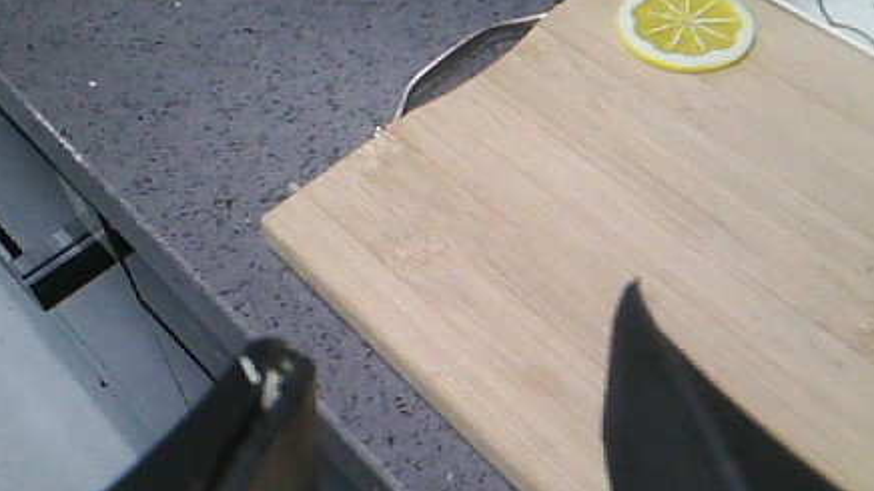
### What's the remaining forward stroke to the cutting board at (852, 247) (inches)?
8.7in.

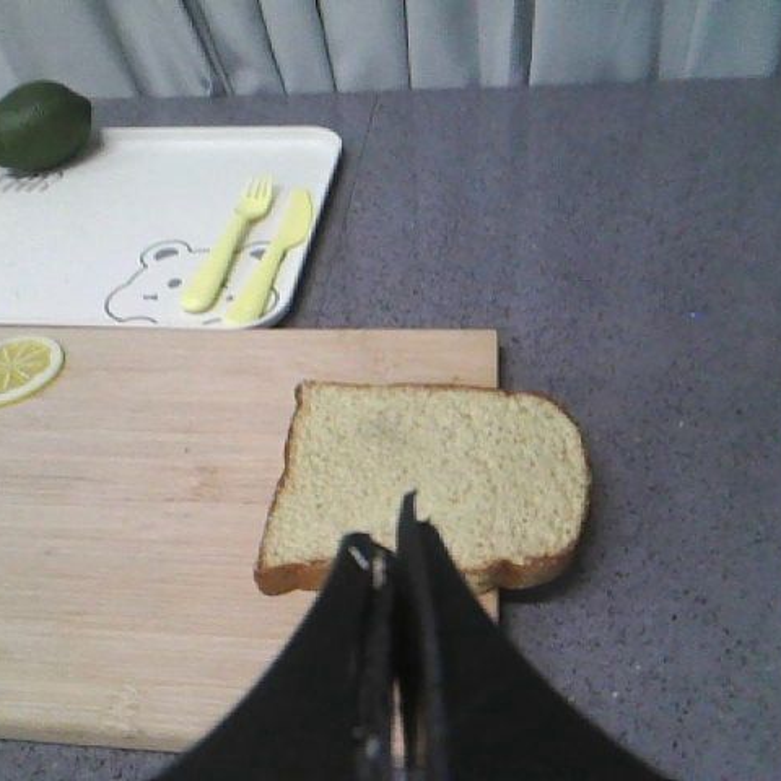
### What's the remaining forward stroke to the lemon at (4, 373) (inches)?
13.1in.

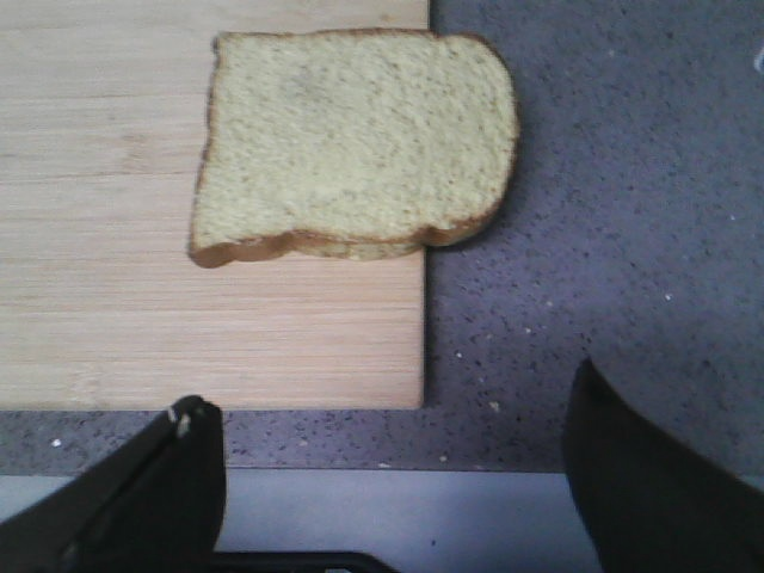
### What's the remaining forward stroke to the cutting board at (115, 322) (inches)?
5.4in.

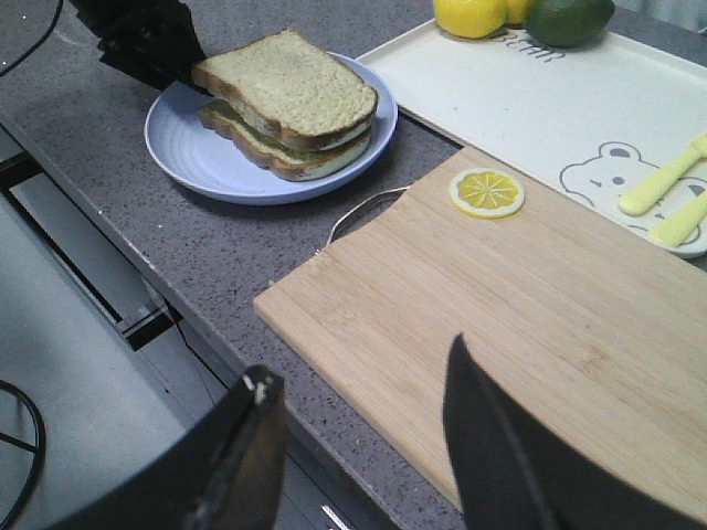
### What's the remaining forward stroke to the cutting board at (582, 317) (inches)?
8.6in.

